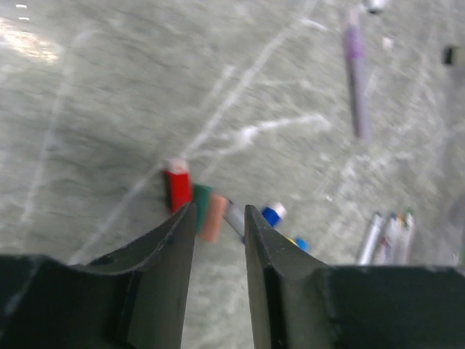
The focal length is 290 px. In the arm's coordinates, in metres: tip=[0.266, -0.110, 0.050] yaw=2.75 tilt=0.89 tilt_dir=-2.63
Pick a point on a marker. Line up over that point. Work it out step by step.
Marker: at (372, 239)
Going straight down, the gripper lands at: (188, 194)
Gap right in the image ≈ 0.249 m
Gap up in the image ≈ -0.100 m
Image right, in the arm's axes = (cos(yaw), sin(yaw)) = (cos(2.75), sin(2.75)) = (-0.924, 0.382)
Image up, in the arm's axes = (-sin(yaw), cos(yaw)) = (-0.382, -0.924)
Move = gap right × image right + gap up × image up = 0.249 × (-0.924, 0.382) + (-0.100) × (-0.382, -0.924) = (-0.192, 0.188) m
Goal = tip + move = (0.266, -0.110) + (-0.192, 0.188) = (0.074, 0.078) m
Distance to move = √((-0.192)² + 0.188²) = 0.269 m
Lined up to begin with (within 0.02 m)? 0.269 ≥ 0.02, so no
